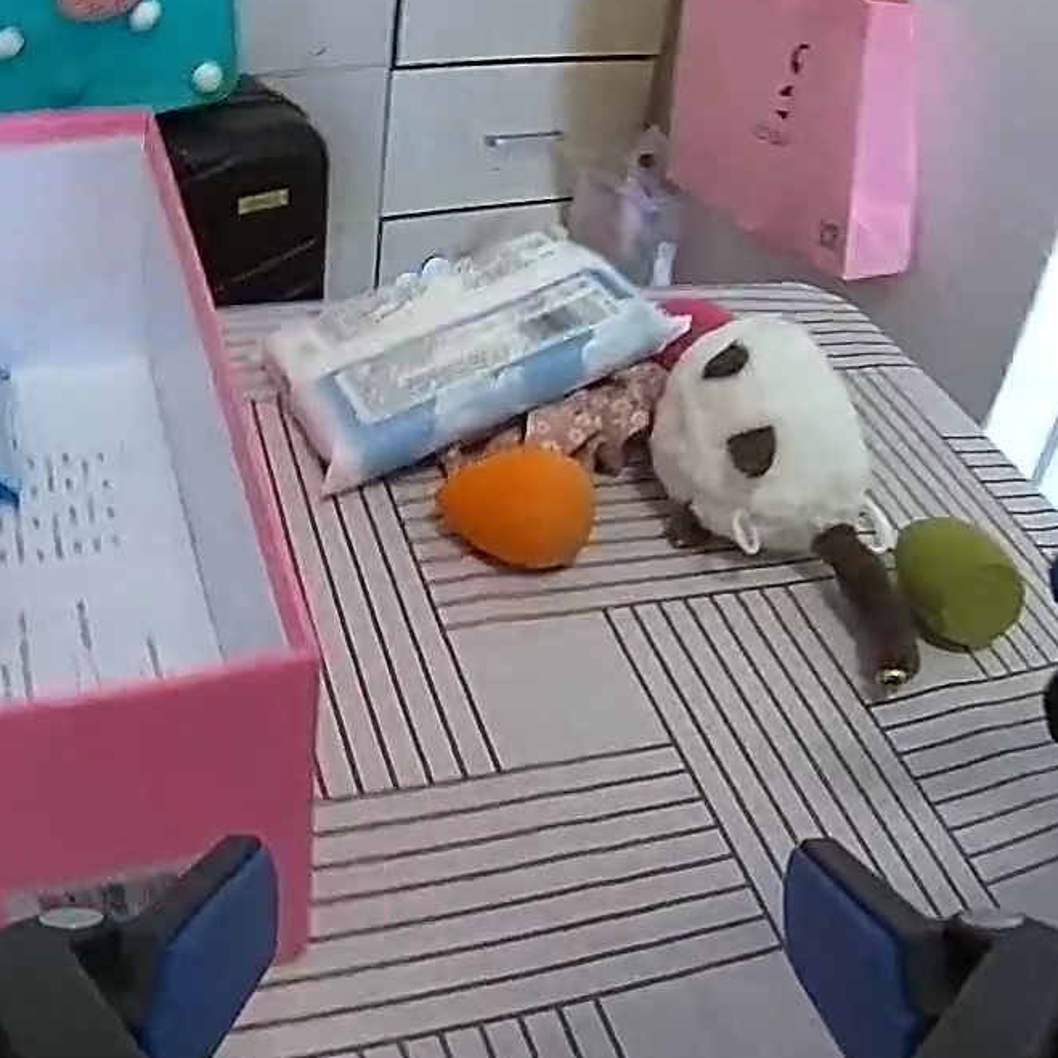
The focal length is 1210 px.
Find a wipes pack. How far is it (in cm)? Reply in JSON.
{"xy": [474, 357], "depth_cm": 43.4}
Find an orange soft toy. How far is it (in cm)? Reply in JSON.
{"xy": [517, 509], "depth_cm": 39.3}
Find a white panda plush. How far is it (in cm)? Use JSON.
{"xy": [763, 437], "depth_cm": 39.5}
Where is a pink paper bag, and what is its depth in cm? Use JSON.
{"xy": [795, 108], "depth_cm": 104.1}
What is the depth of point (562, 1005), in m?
0.287
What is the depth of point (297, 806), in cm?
23.8
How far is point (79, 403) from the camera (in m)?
0.439
